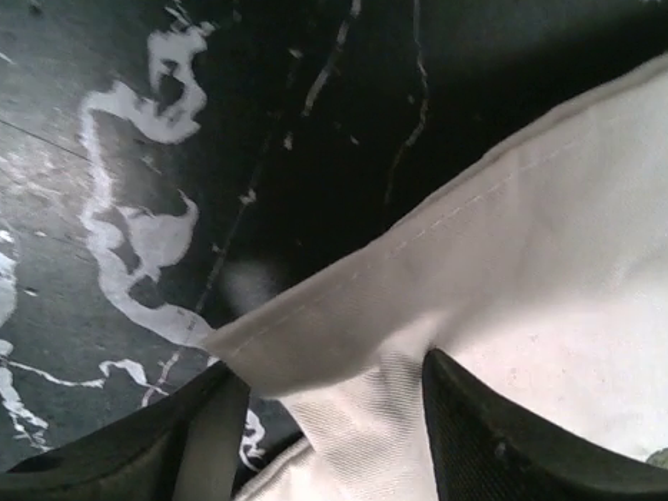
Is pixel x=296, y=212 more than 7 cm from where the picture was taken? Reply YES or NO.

YES

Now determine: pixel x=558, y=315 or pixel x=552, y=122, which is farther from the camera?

pixel x=558, y=315

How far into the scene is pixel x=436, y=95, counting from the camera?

~11.1 cm

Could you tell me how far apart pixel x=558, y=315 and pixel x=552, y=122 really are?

~5.5 cm

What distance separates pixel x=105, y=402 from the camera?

~15.2 cm

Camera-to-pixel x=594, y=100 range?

~10.6 cm

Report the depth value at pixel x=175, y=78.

~10.2 cm

